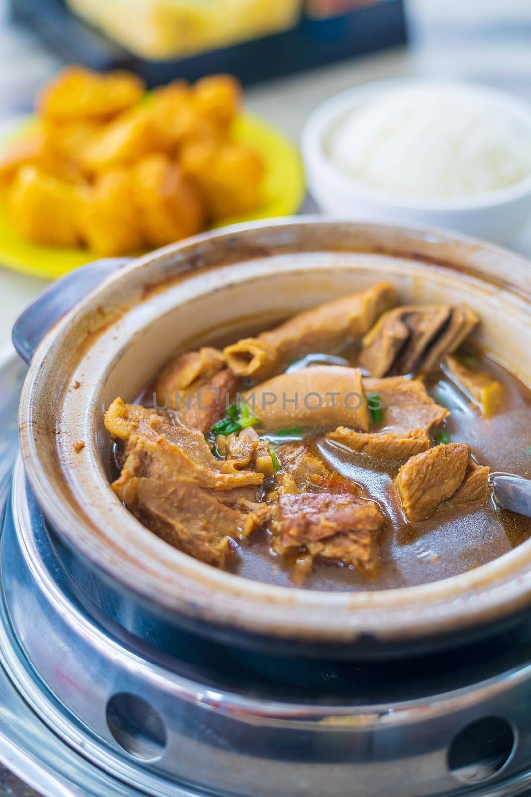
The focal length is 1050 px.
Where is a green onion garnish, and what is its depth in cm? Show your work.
Position in the image: (235, 421)
Edges: (210, 431), (253, 415)
Size in pixels = √((253 - 210)² + (431 - 415)²) = 46 px
True size ≈ 1.7 cm
Distance = focal length · true size / size in pixels = 1050 · 1.7 / 46 = 38.8 cm
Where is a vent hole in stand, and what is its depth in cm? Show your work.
Position in the image: (481, 749)
Edges: (455, 775), (508, 723)
Size in pixels = √((508 - 455)² + (775 - 723)²) = 74 px
True size ≈ 2.3 cm
Distance = focal length · true size / size in pixels = 1050 · 2.3 / 74 = 32.6 cm
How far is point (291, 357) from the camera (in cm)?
41.2
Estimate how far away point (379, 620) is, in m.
0.287
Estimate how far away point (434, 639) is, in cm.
29.1
